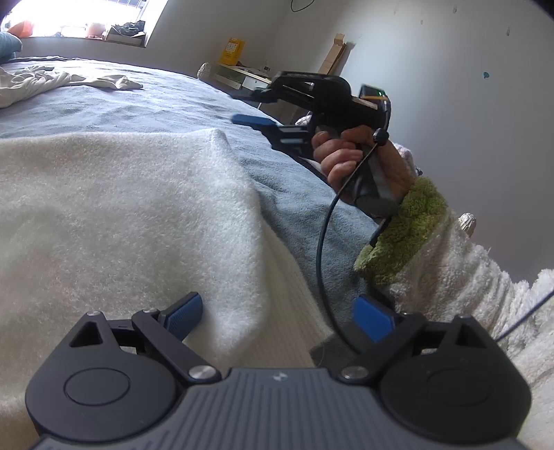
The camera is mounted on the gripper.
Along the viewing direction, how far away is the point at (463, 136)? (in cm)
Approx. 131.3 centimetres.
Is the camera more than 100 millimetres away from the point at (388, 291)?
Yep.
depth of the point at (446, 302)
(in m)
Approx. 0.223 metres.
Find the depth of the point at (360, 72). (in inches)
Approx. 66.6 inches.
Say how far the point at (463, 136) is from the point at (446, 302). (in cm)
Approx. 169.7 centimetres.
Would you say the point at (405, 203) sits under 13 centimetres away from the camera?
Nope.
